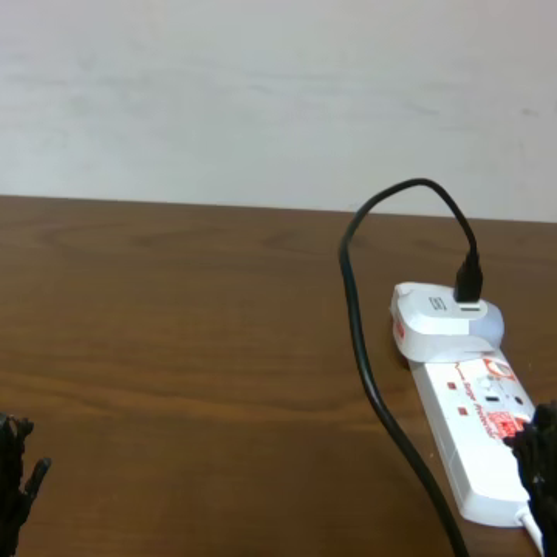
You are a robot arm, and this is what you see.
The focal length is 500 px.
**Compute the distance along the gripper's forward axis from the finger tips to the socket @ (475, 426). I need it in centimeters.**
16.0 cm

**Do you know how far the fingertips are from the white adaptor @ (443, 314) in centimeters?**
27.1 cm

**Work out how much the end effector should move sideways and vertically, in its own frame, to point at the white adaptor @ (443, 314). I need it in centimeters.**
12.0 cm right, 9.2 cm down

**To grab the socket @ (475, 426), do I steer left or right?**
right

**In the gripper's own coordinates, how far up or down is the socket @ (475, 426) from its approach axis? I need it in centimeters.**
13.1 cm down

